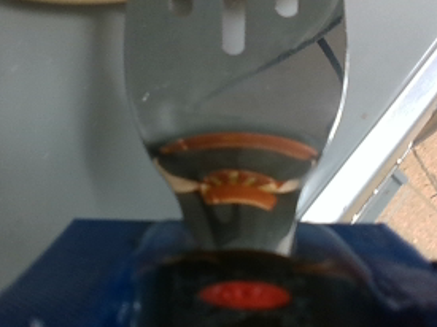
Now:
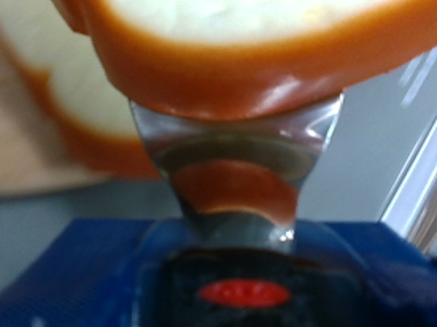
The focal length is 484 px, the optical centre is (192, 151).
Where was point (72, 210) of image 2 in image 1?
[133, 27]
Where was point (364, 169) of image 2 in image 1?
[421, 10]
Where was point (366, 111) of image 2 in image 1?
out of view
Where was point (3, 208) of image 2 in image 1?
[69, 20]
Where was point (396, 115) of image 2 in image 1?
out of view
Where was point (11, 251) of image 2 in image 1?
[78, 60]
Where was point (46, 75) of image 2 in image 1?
out of view
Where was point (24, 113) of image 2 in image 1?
out of view
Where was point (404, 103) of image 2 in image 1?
out of view
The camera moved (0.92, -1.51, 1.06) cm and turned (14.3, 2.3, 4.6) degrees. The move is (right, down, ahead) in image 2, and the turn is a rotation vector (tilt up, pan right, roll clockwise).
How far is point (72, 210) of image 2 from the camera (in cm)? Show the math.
Match in image 1: (133, 27)
Lens distortion: small
Corrected for the turn = (133, 27) rotated by (-14.3, -2.3, -4.6) degrees = (110, 156)
Parallax in y = 156 - 210 = -54 px
Pixels from centre = 156 - 151 = 5 px
Depth = (focal length * move down - pixels from centre * move ahead) / parallax = (484 * (-1.51) - 5 * 1.06) / (-54) = (-730.84 - 5.3) / (-54) = -736.14 / (-54) = 13.6 cm
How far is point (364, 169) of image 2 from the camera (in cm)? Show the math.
Match in image 1: (421, 10)
Lens distortion: small
Corrected for the turn = (421, 10) rotated by (-14.3, -2.3, -4.6) degrees = (382, 120)
Parallax in y = 120 - 169 = -49 px
Pixels from centre = 120 - 151 = -31 px
Depth = (focal length * move down - pixels from centre * move ahead) / parallax = (484 * (-1.51) - (-31) * 1.06) / (-49) = (-730.84 - (-32.86)) / (-49) = -697.98 / (-49) = 14.2 cm
